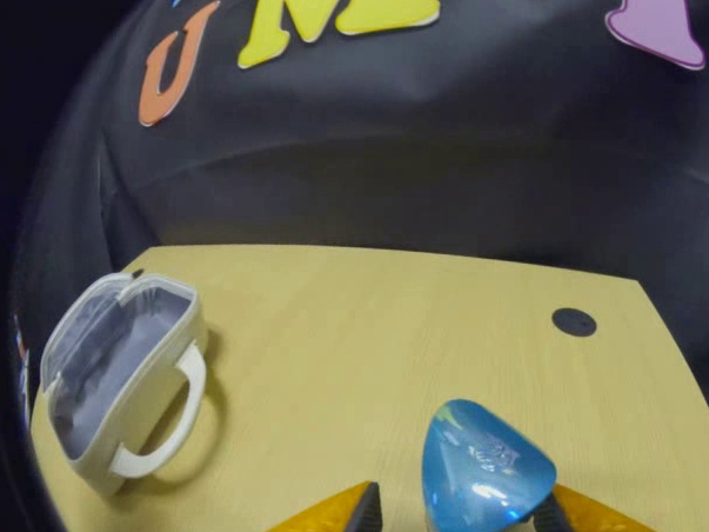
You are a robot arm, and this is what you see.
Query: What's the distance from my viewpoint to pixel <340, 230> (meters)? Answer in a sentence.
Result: Along the camera's viewing axis, pixel <340, 230> is 0.680 meters out.
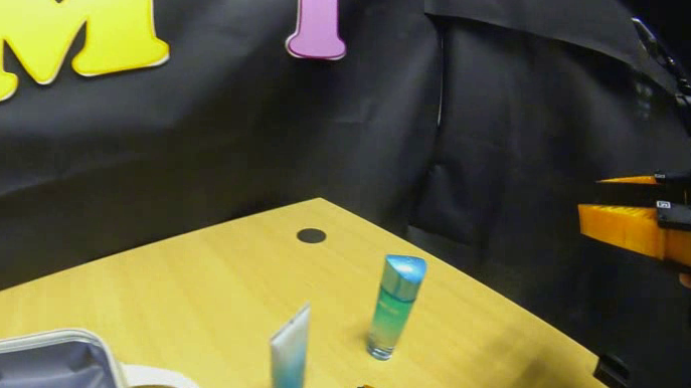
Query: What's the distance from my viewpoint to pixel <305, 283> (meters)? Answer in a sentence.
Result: Along the camera's viewing axis, pixel <305, 283> is 0.406 meters out.
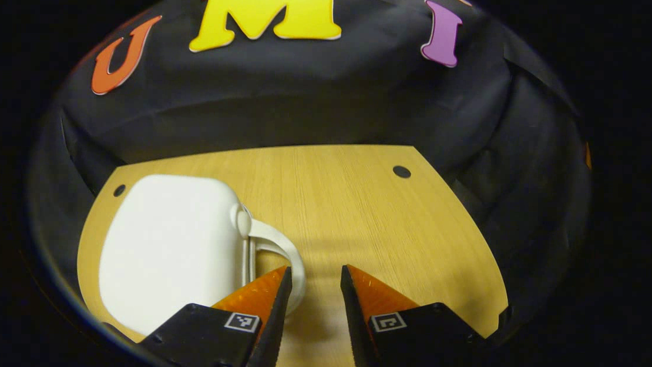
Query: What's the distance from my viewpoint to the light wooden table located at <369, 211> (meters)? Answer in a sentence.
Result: Along the camera's viewing axis, the light wooden table located at <369, 211> is 0.433 meters out.
